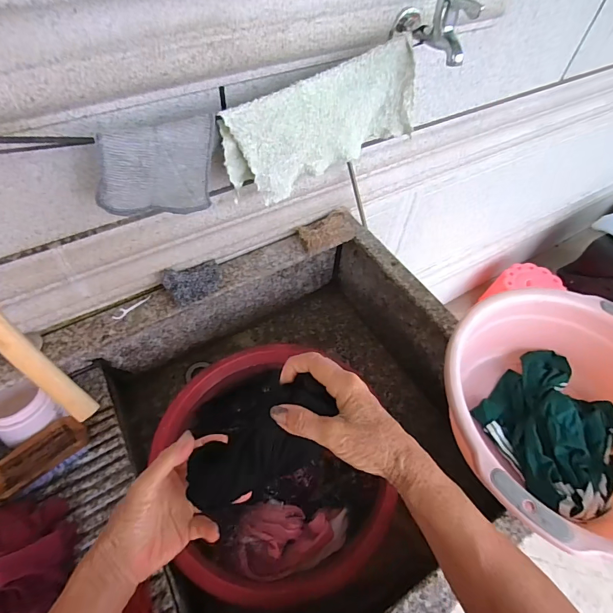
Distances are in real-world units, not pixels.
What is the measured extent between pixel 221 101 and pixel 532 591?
578 millimetres

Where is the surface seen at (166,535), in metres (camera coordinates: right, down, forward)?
(-0.127, 0.208, 0.354)

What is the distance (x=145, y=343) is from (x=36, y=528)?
32.5cm

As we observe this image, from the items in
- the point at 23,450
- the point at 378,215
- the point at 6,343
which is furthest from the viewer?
the point at 378,215

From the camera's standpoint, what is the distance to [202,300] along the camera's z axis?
66.7 cm

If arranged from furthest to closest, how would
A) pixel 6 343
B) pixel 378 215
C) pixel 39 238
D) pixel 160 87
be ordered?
pixel 378 215, pixel 39 238, pixel 160 87, pixel 6 343

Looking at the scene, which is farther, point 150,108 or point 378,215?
point 378,215

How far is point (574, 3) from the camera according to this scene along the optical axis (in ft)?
2.359

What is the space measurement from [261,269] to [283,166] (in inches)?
8.25

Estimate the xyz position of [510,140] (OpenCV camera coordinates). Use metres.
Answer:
(0.476, -0.389, 0.911)

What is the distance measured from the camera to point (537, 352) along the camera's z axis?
591mm

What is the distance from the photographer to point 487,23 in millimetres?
625

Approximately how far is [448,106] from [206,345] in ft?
2.229

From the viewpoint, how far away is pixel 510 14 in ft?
2.116

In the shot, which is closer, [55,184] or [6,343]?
[6,343]

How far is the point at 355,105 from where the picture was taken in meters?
0.535

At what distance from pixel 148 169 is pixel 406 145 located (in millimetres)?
484

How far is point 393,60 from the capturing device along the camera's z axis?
0.513 m

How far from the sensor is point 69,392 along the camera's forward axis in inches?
15.30

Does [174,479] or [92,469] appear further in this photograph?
[92,469]

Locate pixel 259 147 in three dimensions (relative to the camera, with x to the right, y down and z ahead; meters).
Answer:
(-0.060, -0.206, 0.504)

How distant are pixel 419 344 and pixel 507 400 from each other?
21.4 centimetres

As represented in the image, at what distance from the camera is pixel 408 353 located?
0.782m
